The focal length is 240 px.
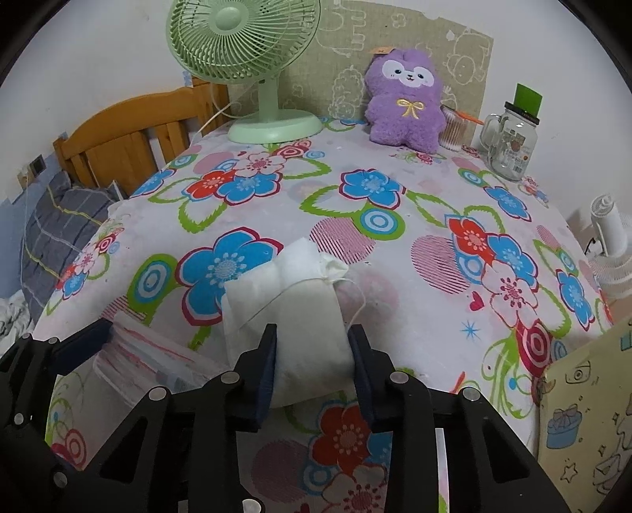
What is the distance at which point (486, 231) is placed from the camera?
0.700 feet

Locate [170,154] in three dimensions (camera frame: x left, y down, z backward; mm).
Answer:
(400, -324, -538)

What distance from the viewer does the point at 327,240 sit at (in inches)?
7.73

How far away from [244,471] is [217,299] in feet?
0.373

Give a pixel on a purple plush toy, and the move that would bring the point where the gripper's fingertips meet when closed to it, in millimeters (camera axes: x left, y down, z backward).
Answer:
(403,103), offset (-139, -300, -167)

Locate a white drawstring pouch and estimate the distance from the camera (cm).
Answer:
[304, 300], 12.0 cm

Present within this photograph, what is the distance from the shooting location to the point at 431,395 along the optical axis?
0.229 ft

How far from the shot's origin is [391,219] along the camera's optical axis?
0.216 m

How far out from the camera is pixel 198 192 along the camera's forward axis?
25.0 centimetres

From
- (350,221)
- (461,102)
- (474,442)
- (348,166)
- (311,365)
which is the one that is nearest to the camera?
(474,442)

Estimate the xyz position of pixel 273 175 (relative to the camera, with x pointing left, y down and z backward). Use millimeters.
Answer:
(48, -113, -270)

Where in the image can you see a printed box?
(585, 414)

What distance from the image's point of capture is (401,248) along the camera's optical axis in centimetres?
19.2

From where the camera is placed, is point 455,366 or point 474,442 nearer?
point 474,442

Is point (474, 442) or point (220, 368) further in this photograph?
point (220, 368)

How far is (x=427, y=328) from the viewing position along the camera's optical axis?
0.479 feet

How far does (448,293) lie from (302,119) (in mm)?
366

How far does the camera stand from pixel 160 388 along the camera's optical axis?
0.065 m

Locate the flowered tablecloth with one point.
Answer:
(395, 276)

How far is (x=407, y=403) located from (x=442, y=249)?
16.6 centimetres

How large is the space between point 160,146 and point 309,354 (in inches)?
28.08
